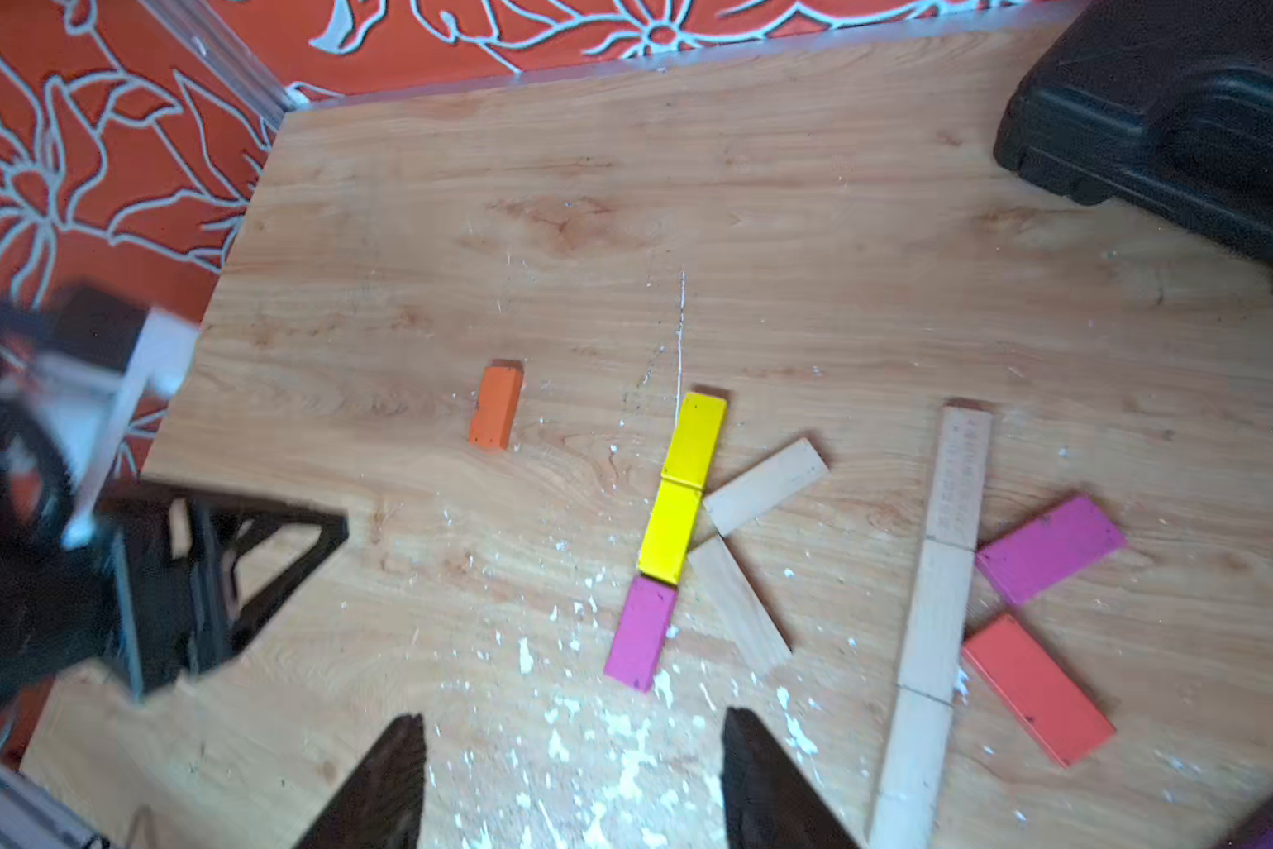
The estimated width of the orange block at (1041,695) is 3.0 cm.
